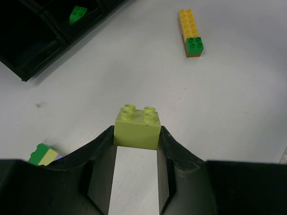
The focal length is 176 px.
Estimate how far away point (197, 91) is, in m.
0.367
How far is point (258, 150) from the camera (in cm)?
32.5
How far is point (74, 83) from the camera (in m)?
0.374
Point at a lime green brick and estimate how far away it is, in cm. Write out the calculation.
Pixel: (137, 126)
Endpoints: (115, 124), (160, 129)
Size in pixels = √((160 - 115)² + (129 - 124)²) = 45 px
True size ≈ 3.1 cm
Depth = focal length · true size / size in pixels = 176 · 3.1 / 45 = 12.1 cm
